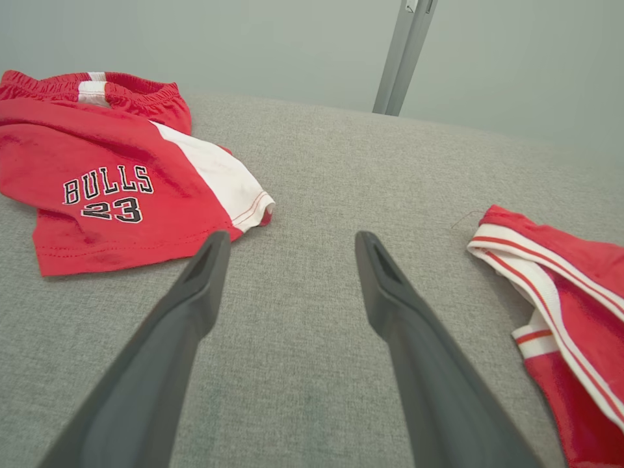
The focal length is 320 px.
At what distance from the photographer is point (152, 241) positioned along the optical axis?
0.636ft

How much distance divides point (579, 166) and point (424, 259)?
0.309 meters

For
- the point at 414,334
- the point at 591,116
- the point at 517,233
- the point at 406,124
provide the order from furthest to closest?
the point at 591,116, the point at 406,124, the point at 517,233, the point at 414,334

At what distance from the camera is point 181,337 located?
68 mm

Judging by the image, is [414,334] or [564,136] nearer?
[414,334]

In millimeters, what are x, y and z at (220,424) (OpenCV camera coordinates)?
(-42, 88, 145)

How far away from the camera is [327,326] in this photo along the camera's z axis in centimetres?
18.3

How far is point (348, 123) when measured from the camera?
386 millimetres

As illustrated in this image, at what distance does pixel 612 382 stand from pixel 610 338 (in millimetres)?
30

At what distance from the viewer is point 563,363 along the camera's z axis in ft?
0.581

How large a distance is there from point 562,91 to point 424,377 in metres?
0.936

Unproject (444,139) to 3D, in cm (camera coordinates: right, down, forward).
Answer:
(15.8, -11.4, 39.0)

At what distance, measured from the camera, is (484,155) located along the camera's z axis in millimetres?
367

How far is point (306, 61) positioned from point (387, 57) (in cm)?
17.6

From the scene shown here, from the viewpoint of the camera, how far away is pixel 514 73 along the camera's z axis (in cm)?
71.3

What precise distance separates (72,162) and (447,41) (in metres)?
0.740

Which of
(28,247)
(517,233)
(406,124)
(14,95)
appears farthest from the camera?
(406,124)

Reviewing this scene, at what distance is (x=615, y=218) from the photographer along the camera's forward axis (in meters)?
0.306

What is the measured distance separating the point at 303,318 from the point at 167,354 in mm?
125

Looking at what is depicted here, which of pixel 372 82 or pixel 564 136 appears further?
pixel 564 136

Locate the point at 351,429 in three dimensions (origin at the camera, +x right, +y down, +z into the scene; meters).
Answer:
(0.019, 0.093, 0.153)

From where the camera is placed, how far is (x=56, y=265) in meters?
0.170

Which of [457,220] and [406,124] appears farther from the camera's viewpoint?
[406,124]
